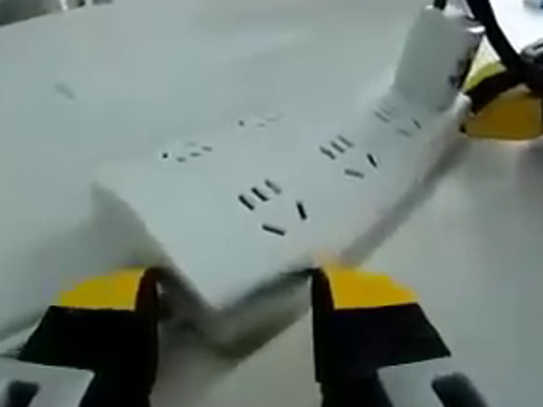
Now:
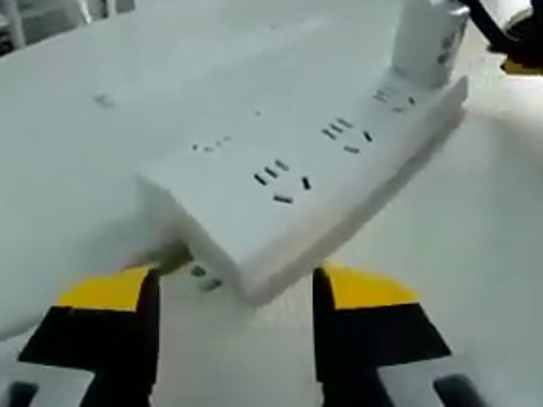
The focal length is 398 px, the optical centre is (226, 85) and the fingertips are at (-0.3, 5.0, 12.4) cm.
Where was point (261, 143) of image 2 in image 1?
[247, 157]
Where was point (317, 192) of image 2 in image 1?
[314, 222]
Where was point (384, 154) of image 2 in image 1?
[389, 181]
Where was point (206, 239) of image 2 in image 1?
[174, 271]
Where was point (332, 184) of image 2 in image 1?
[331, 214]
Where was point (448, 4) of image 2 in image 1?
[463, 21]
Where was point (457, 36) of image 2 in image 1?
[470, 56]
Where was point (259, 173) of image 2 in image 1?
[245, 194]
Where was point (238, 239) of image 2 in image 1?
[216, 274]
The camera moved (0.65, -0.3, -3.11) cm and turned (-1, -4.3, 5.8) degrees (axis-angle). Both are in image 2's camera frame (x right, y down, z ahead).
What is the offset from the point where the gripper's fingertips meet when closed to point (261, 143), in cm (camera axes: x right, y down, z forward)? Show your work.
Same point in image 1: (247, 157)
Lens distortion: small
Corrected for the turn = (247, 157) rotated by (1, 4.3, -5.8) degrees = (284, 146)
Shift in x = 284 - 261 = 23 px
Pixels from centre = 284 - 226 = 58 px
Depth = (focal length * move right - pixels from centre * move ahead) / shift = (398 * 0.65 - 58 * (-3.11)) / 23 = (258.7 - (-180.38)) / 23 = 439.08 / 23 = 19.1 cm
Right of the camera = (x - centre x) * depth / focal length = (261 - 226) * 19.1 / 398 = 1.7 cm
Down from the camera = (y - centre y) * depth / focal length = (143 - 85) * 19.1 / 398 = 2.8 cm
From the fingertips = (right, down, depth) - fingertips = (1.7, 2.8, 19.1) - (-0.3, 5.0, 12.4) = (2.0, -2.2, 6.7) cm
Between the fingers? no
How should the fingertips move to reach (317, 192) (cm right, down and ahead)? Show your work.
Same point in image 1: (314, 222)
Lens distortion: small
Corrected for the turn = (314, 222) rotated by (1, 4.3, -5.8) degrees = (359, 206)
Shift in x = 359 - 317 = 42 px
Pixels from centre = 359 - 226 = 133 px
Depth = (focal length * move right - pixels from centre * move ahead) / shift = (398 * 0.65 - 133 * (-3.11)) / 42 = (258.7 - (-413.63)) / 42 = 672.33 / 42 = 16.0 cm
Right of the camera ≈ 3.8 cm
Down from the camera ≈ 4.5 cm
From the fingertips = (right, down, depth) - fingertips = (3.8, 4.5, 16.0) - (-0.3, 5.0, 12.4) = (4.1, -0.5, 3.6) cm
Between the fingers? no
